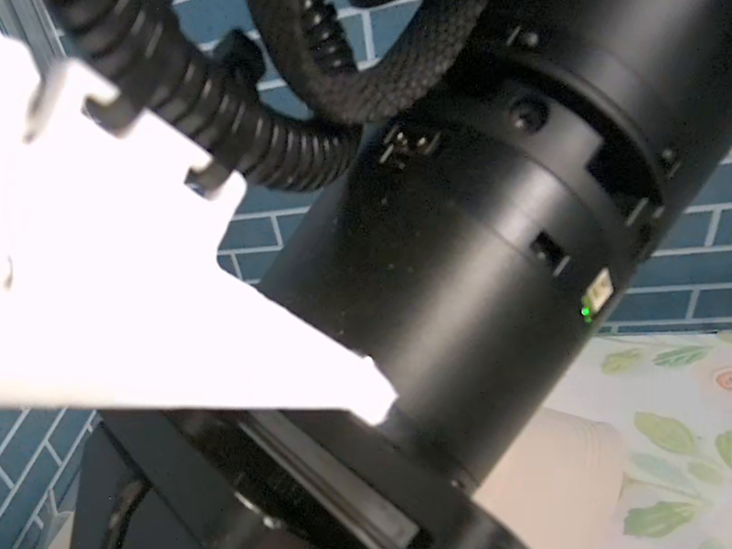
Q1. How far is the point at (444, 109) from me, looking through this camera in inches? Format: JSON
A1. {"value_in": 4.5}

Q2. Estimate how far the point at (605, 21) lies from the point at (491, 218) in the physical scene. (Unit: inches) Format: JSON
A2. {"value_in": 1.3}

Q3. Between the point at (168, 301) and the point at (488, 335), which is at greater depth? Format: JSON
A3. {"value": "point at (488, 335)"}

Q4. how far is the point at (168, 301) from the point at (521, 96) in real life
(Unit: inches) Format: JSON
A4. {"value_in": 2.7}

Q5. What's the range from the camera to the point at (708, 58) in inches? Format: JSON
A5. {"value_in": 4.7}

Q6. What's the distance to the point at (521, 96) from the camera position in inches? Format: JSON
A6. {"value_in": 4.4}

